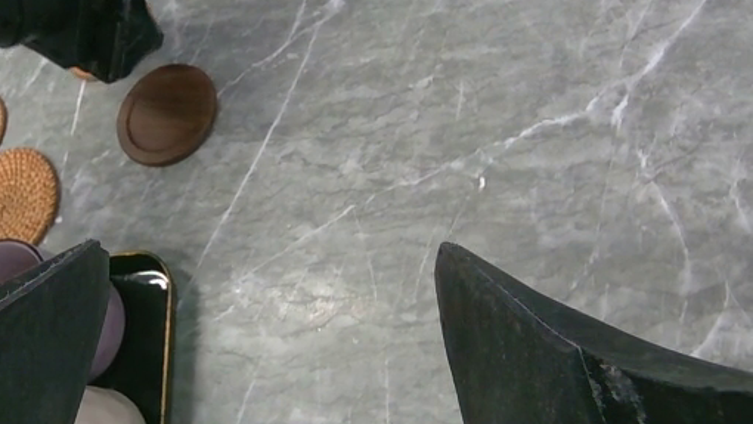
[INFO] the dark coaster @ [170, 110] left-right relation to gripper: left
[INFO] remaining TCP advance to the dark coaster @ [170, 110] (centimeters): 26
